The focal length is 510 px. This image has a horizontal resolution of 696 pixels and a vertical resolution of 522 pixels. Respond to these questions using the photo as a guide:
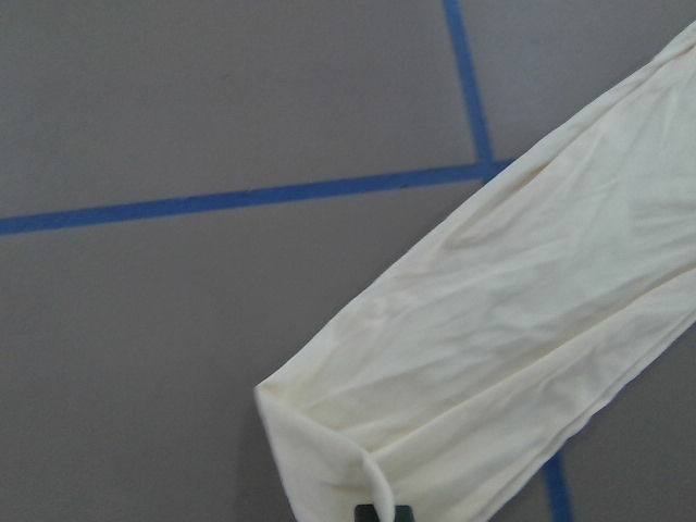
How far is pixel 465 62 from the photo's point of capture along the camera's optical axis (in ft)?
1.009

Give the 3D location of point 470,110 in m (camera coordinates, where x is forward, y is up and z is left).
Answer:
(0.298, 0.091, -0.072)

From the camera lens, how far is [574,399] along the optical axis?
24.9 centimetres

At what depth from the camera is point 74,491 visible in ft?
0.765

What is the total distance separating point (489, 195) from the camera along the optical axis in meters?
0.276

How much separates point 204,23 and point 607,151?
248 millimetres

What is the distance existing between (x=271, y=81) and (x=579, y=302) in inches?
8.30

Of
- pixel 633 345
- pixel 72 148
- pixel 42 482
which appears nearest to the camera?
pixel 42 482

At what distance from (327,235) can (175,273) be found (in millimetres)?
82

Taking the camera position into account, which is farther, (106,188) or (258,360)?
(106,188)

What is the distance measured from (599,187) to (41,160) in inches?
12.12

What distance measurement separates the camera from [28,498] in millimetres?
232

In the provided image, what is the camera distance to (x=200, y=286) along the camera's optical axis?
10.32 inches

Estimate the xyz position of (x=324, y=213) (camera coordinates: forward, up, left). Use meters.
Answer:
(0.277, 0.028, 0.013)

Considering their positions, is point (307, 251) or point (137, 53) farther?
point (137, 53)

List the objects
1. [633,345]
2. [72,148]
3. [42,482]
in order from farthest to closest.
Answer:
[72,148], [633,345], [42,482]

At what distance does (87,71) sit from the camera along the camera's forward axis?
0.295 meters

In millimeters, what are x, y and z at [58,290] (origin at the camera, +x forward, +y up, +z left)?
(259, -14, 149)

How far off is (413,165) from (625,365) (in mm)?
152

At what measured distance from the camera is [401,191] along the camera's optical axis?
28.3cm

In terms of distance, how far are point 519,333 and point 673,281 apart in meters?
0.090

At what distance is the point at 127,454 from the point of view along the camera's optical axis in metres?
0.238

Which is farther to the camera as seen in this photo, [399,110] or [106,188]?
[399,110]
